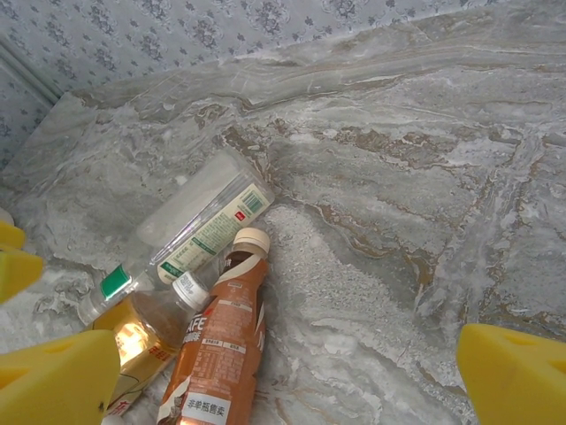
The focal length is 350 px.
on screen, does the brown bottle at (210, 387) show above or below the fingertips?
Below.
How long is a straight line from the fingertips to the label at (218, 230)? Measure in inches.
Around 9.5 in.
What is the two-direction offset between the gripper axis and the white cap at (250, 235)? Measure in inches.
Left by 1.2 in, down by 3.1 in.
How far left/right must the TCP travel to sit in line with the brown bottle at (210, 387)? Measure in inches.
Left by 1.8 in.
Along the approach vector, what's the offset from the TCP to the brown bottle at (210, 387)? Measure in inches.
Around 3.0 in.
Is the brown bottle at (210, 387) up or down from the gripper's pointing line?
Down.
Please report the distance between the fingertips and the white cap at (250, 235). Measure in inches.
Around 8.6 in.
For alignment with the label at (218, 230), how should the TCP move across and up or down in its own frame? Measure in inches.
Left by 2.4 in, down by 3.2 in.
